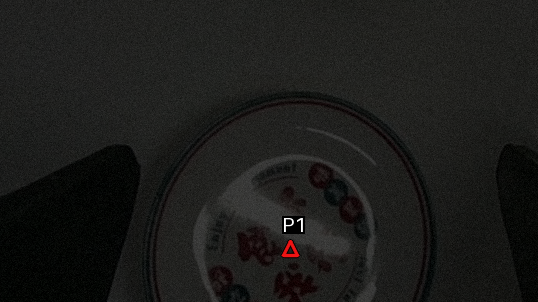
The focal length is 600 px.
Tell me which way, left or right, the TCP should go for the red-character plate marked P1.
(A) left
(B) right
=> (A)
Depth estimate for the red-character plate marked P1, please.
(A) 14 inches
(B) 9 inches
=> (A)
